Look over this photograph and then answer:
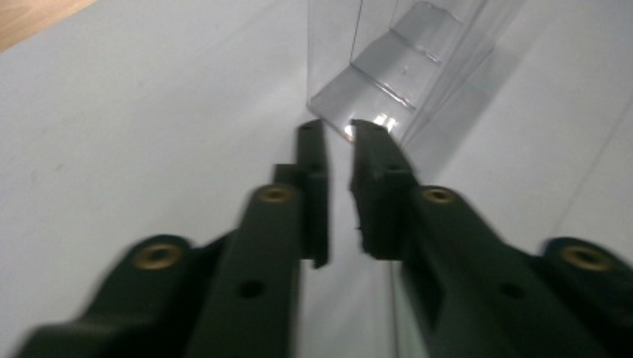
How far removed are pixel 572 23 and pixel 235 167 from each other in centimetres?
24.8

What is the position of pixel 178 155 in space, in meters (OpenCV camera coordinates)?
(-0.072, -0.012, 0.169)

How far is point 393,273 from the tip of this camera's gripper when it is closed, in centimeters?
7.1

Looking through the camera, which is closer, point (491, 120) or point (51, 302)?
point (51, 302)

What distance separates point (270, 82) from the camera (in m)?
0.19

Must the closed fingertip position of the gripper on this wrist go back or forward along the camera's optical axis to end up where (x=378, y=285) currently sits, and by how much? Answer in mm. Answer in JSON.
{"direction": "forward", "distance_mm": 40}

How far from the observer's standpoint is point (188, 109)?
0.18 metres

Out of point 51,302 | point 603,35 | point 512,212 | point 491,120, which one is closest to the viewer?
point 51,302

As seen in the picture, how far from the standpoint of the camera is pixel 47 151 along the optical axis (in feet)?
0.55

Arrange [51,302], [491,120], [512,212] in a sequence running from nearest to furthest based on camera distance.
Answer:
1. [51,302]
2. [512,212]
3. [491,120]

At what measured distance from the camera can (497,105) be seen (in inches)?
7.52

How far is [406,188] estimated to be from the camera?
0.09 meters

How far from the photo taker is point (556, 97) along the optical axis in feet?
0.64

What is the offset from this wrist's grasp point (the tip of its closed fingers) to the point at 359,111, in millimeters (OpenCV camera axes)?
(19, -34, 77)

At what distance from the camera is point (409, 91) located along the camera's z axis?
19.1 centimetres

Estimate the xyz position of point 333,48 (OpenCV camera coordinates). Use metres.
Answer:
(0.011, -0.081, 0.201)

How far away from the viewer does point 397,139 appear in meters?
0.18

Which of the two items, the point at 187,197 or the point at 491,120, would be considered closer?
the point at 187,197

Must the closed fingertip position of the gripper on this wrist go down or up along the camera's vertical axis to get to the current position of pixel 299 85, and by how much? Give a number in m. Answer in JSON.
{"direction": "up", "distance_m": 0.051}

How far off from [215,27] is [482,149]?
0.18 meters

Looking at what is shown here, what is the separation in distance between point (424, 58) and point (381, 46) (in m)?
0.03

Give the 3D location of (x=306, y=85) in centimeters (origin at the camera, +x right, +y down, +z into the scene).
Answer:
(-0.6, -5.5, 19.2)

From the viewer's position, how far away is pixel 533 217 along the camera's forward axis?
0.535 ft

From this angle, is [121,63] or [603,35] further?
[603,35]

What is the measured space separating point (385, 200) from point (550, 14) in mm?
236

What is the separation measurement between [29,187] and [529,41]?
305 millimetres
